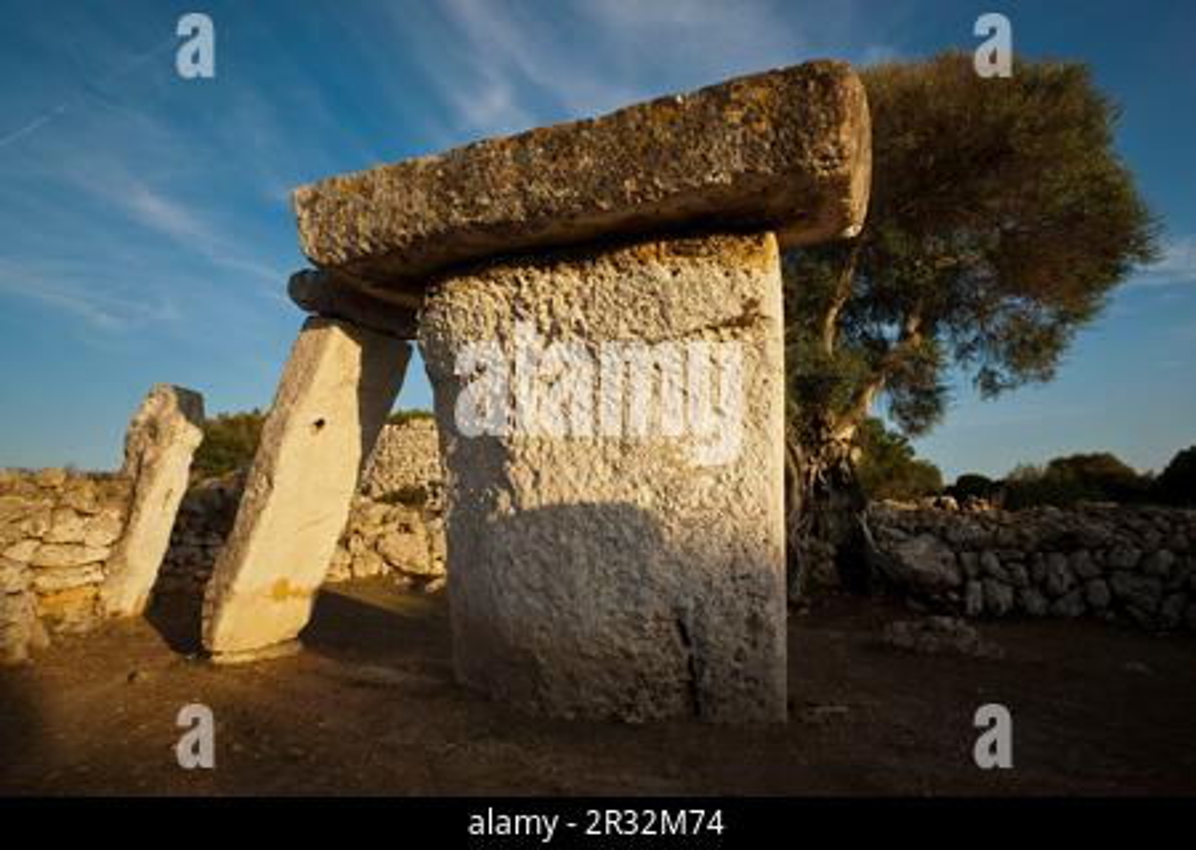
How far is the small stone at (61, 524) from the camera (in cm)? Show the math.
Endpoints: (43, 533), (83, 532)
Real size ≈ 31.5 cm
Size in pixels = √((83 − 43)² + (533 − 532)²) = 40 px
Focal length ≈ 720 px
Distance from the camera = focal length × real size ÷ size in pixels = 720 × 31.5 ÷ 40 = 567.0 cm
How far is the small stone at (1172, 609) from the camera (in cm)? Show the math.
Endpoints: (1175, 592), (1175, 630)
Real size ≈ 35.5 cm
Size in pixels = 630 − 592 = 38 px
Distance from the camera = focal length × real size ÷ size in pixels = 720 × 35.5 ÷ 38 = 672.6 cm
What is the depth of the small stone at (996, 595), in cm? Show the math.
Endpoints: (996, 581), (996, 615)
Real size ≈ 34.4 cm
Size in pixels = 615 − 581 = 34 px
Distance from the camera = focal length × real size ÷ size in pixels = 720 × 34.4 ÷ 34 = 728.5 cm
